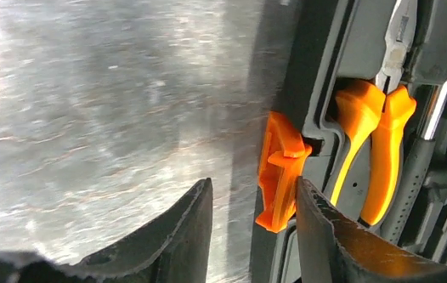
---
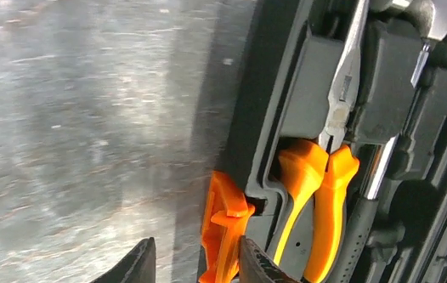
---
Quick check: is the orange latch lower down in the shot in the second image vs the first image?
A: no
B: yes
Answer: B
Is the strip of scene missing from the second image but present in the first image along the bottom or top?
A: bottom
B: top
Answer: A
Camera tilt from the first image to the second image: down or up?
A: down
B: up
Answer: B
